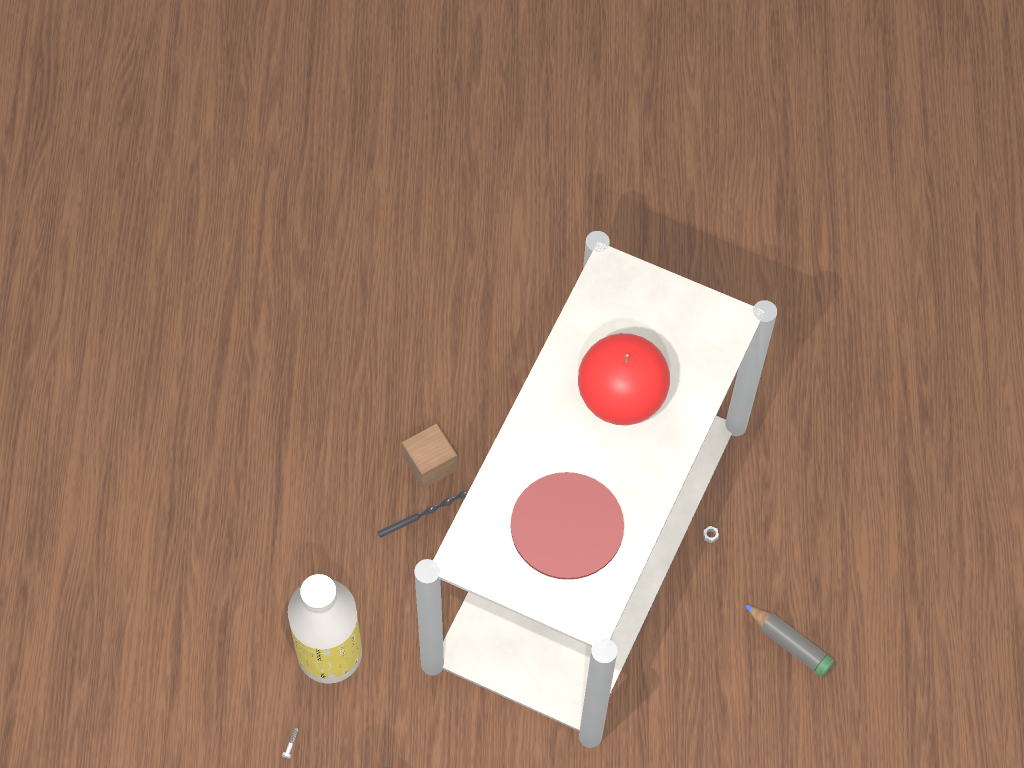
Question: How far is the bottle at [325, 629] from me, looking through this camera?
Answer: about 1.92 m

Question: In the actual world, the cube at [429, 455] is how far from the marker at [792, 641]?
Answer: about 0.37 m

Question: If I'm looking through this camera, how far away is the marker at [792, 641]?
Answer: about 2.04 m

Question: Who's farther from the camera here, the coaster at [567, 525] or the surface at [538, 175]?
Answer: the surface at [538, 175]

